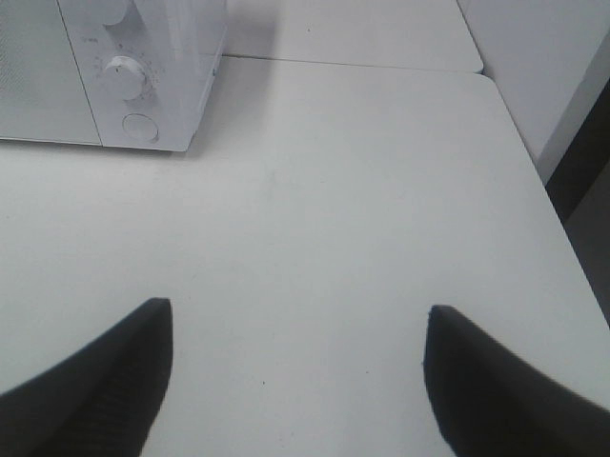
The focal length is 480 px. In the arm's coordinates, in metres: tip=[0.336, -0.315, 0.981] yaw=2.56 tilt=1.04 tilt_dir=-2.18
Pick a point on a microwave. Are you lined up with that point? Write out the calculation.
Microwave: at (115, 73)
Spot straight below the gripper: below the image
Error right in the image: about -0.158 m
Error up in the image: about 0.324 m
Image right, in the arm's axes = (cos(yaw), sin(yaw)) = (cos(2.56), sin(2.56)) = (-0.836, 0.549)
Image up, in the arm's axes = (-sin(yaw), cos(yaw)) = (-0.549, -0.836)
Move = error right * image right + error up * image up = -0.158 * (-0.836, 0.549) + 0.324 * (-0.549, -0.836) = (-0.046, -0.358) m
New position = tip + move = (0.336, -0.315) + (-0.046, -0.358) = (0.290, -0.673) m
Length of the move = sqrt((-0.046)^2 + (-0.358)^2) = 0.361 m
Lined up (within 0.02 m)? 0.361 >= 0.02, so no
